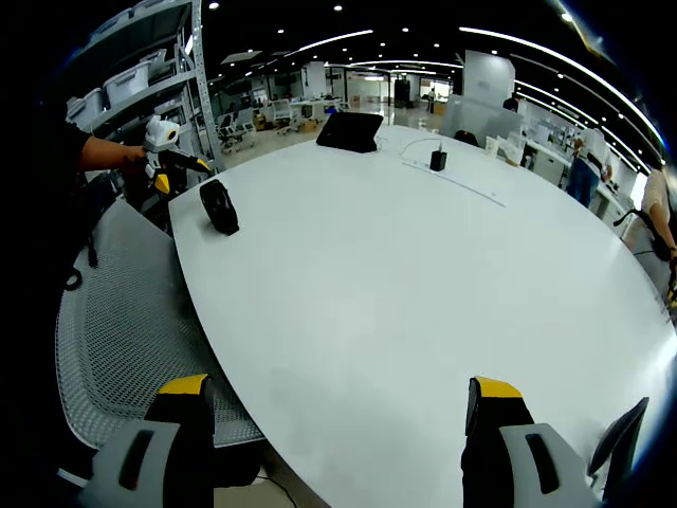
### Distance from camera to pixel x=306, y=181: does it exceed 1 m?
no

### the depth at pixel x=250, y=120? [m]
2.514 m

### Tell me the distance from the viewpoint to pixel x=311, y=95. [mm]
3838 mm

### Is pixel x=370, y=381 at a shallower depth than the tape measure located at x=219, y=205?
yes

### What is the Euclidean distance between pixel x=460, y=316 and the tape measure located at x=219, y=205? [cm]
39.7 cm

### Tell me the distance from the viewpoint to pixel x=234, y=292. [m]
0.262 m

